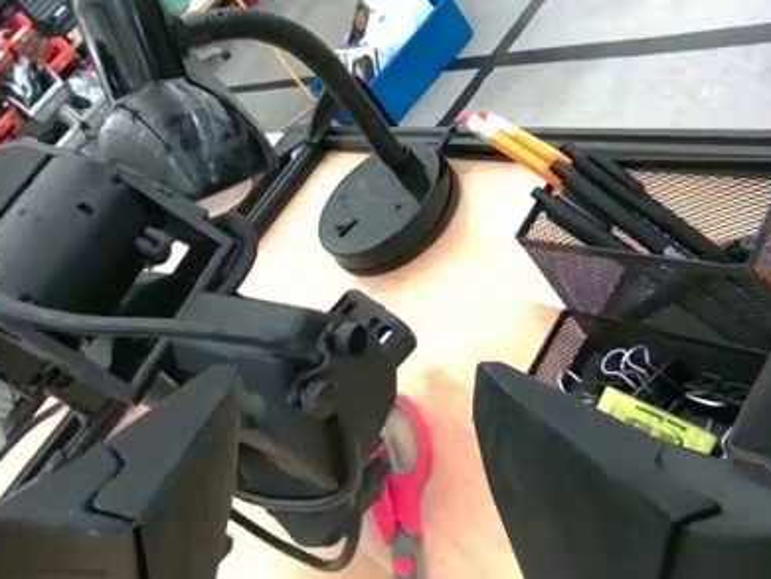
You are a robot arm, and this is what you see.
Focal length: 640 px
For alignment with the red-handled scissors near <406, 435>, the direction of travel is right.
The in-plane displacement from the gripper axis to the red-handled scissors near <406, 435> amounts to 5.6 centimeters right and 16.5 centimeters down.
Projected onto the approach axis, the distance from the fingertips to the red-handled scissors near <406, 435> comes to 22.8 centimeters.
